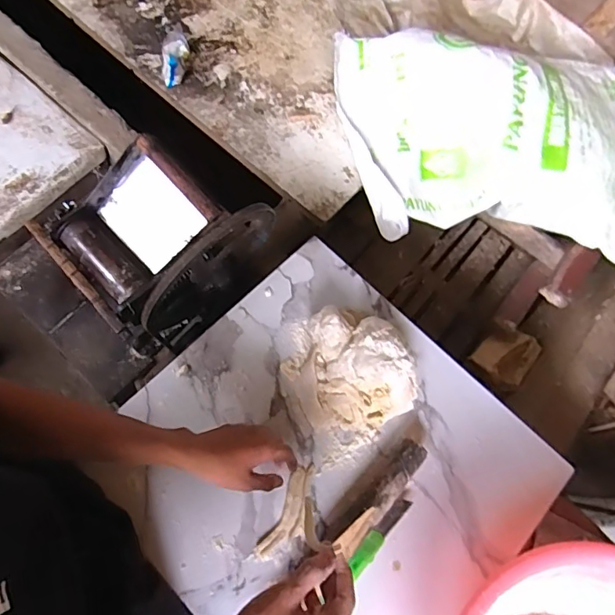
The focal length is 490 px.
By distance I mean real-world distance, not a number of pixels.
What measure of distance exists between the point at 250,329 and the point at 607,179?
2.553 feet

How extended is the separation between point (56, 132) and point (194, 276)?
571 millimetres

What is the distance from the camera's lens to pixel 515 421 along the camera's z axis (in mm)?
758

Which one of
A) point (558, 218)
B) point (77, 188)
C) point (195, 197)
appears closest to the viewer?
point (195, 197)

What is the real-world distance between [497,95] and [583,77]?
272 mm

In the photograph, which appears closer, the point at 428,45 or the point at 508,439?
the point at 508,439

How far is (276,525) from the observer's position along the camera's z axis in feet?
2.07

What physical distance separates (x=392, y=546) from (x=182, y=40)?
1067 millimetres

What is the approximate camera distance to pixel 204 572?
1.938ft

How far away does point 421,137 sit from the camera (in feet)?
3.46

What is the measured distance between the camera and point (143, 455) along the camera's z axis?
19.06 inches

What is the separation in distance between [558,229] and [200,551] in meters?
0.92

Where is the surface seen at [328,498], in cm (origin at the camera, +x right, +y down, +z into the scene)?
(2.0, 25.0, 66.2)

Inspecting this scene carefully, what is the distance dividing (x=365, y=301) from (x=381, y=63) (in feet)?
1.85

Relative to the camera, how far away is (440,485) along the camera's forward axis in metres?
0.70

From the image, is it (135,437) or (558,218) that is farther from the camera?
(558,218)

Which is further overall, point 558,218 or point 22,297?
point 558,218

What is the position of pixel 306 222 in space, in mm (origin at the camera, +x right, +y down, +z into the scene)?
(-13, -183, 1060)

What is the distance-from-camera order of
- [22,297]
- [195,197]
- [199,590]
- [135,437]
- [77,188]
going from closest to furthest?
1. [135,437]
2. [199,590]
3. [195,197]
4. [22,297]
5. [77,188]

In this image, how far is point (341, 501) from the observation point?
66.4cm

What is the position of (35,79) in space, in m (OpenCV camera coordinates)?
(-0.609, -0.510, 0.993)

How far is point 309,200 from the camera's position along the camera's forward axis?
3.468 feet

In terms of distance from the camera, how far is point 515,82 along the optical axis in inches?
40.03
